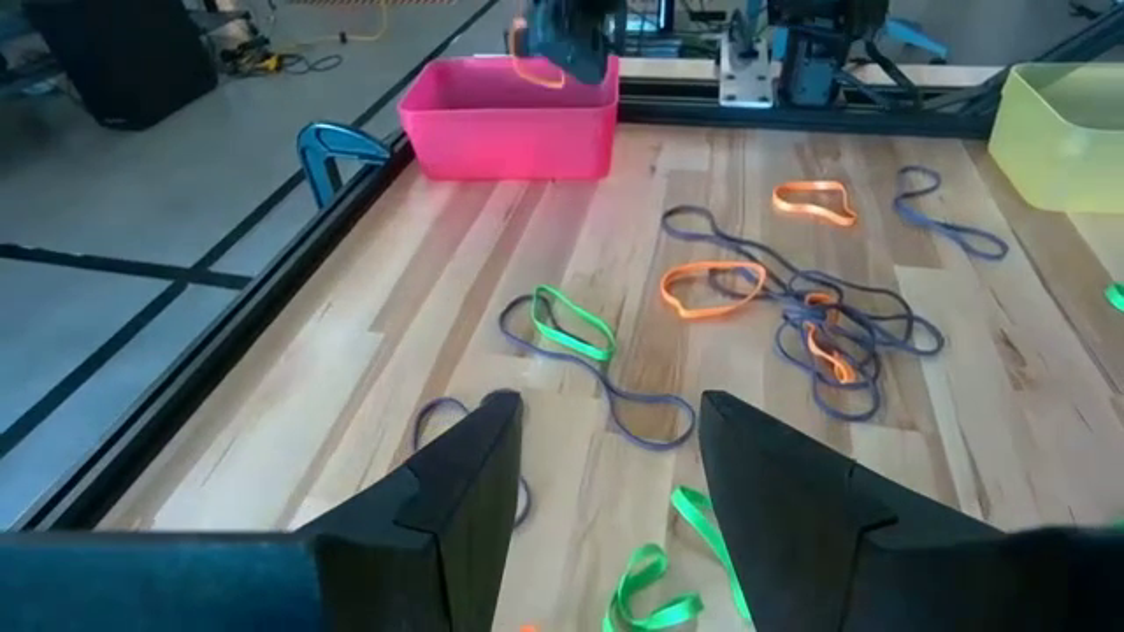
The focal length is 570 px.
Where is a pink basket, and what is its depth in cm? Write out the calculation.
Pixel: (497, 129)
Endpoints: (401, 117), (615, 117)
Apparent span = 615 − 401 = 214 px
True span ≈ 17.5 cm
Depth = focal length × true span / apparent span = 570 × 17.5 / 214 = 46.6 cm
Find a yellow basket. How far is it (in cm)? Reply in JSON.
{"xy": [1056, 146], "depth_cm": 39.9}
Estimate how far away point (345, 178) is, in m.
0.54
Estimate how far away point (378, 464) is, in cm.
29.5
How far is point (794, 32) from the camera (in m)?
0.50
